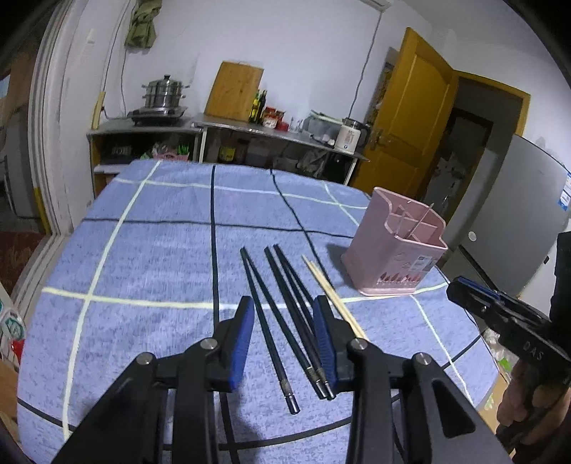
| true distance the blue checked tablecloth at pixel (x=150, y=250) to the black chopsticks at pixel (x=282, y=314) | 19.8cm |
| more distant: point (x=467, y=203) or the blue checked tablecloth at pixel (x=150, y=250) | point (x=467, y=203) |
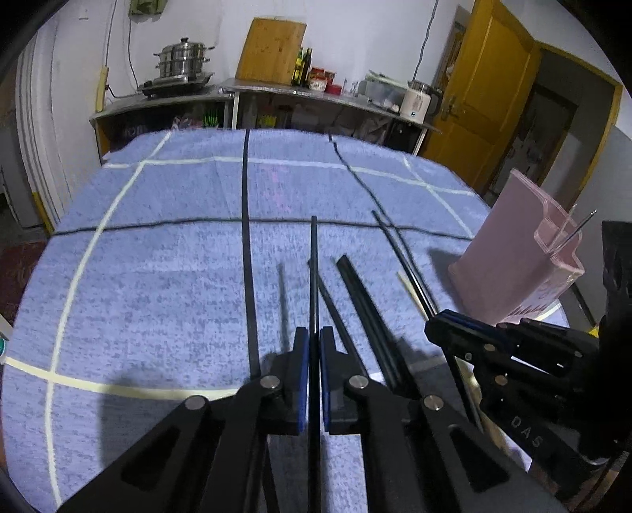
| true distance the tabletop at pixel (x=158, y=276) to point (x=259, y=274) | 8.3cm |
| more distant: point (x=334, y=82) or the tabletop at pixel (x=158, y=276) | point (x=334, y=82) |
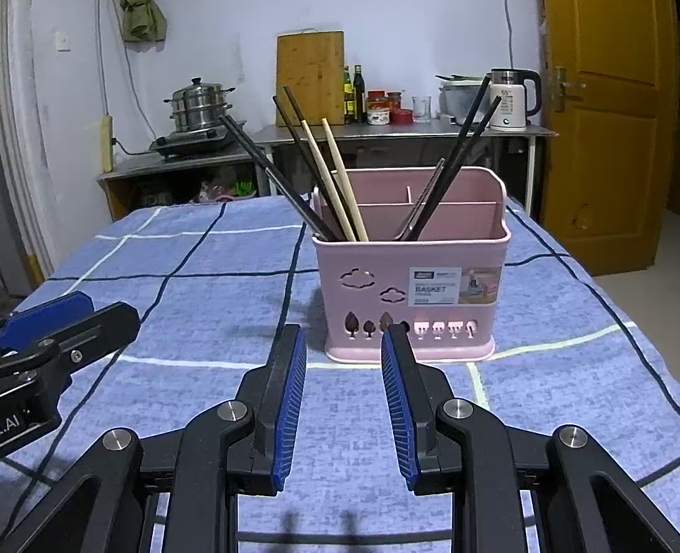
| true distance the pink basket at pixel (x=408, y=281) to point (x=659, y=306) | 178.5cm |
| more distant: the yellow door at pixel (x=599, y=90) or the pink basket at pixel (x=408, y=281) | the yellow door |
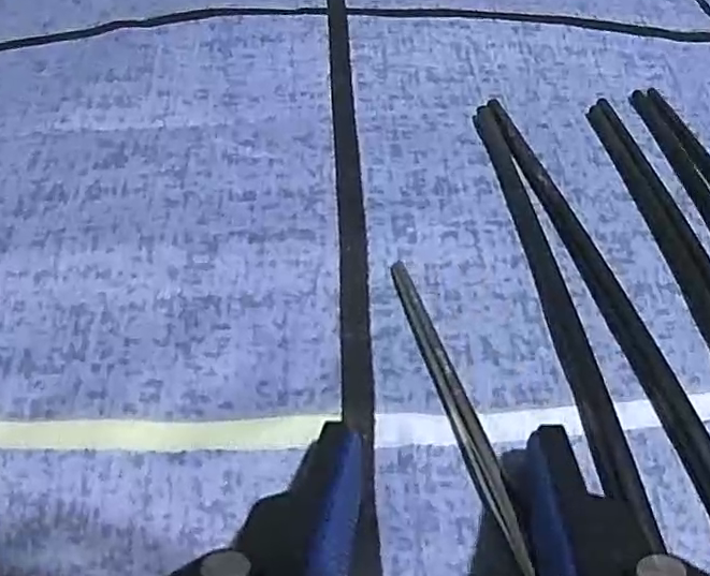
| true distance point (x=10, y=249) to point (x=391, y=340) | 10.1cm |
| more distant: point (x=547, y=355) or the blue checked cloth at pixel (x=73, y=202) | the blue checked cloth at pixel (x=73, y=202) |
